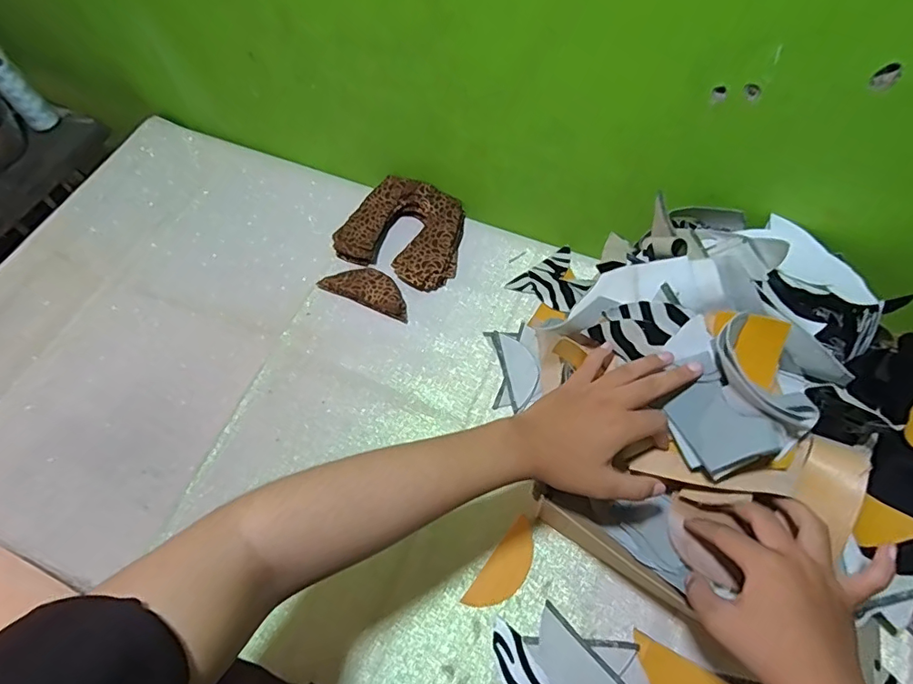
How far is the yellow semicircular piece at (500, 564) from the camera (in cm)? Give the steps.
Endpoints: (527, 518), (468, 606)
True span ~ 10.8 cm
Span in pixels = sqrt((527 - 468)**2 + (606 - 518)**2) = 106 px
Focal length ~ 520 px
Distance = focal length * true span / span in pixels = 520 * 10.8 / 106 = 53.0 cm
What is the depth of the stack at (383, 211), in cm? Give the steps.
Endpoints: (339, 227), (455, 274)
True span ~ 17.2 cm
Span in pixels = sqrt((455 - 339)**2 + (274 - 227)**2) = 125 px
Distance = focal length * true span / span in pixels = 520 * 17.2 / 125 = 71.6 cm
